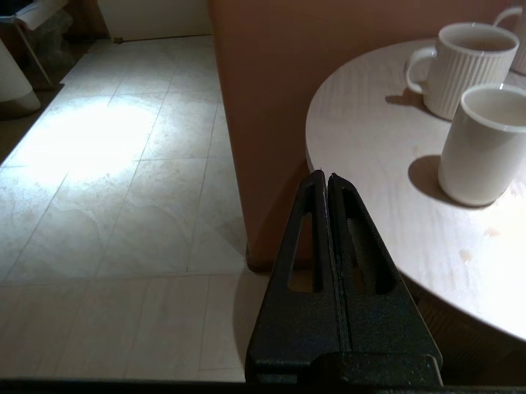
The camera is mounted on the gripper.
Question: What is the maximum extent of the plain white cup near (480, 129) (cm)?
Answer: 12.9 centimetres

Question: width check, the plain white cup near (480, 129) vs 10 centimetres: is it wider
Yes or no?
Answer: No

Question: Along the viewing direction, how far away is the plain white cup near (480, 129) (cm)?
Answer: 33.2 centimetres

